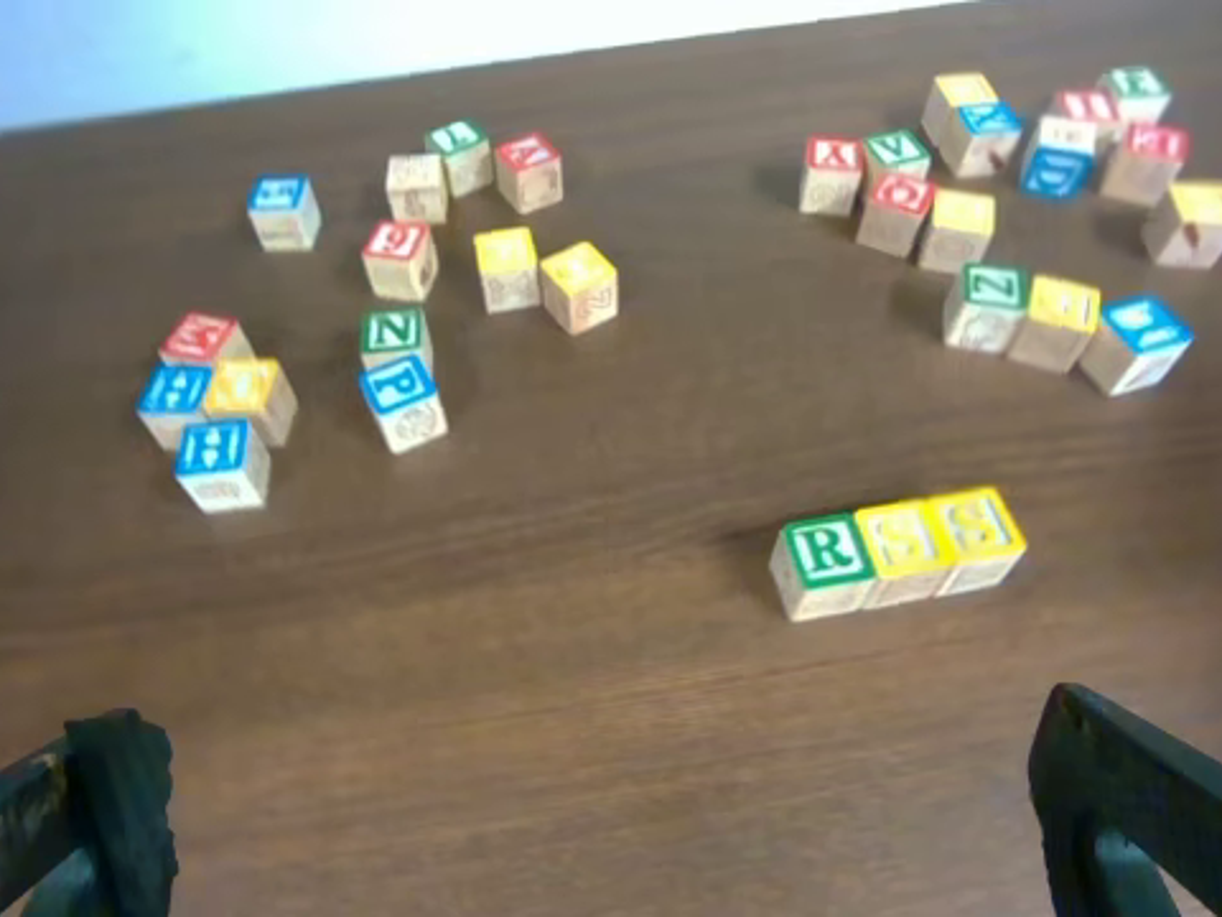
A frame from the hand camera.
Within the frame, could more equal-width items be lined up side by side to the right of the yellow cube at (976, 526) than to its left? Answer: no
To get the yellow cube at (976, 526) sliding away from the blue-faced cube at (225, 467), which side of it do I hit, left or right, camera view? Answer: left
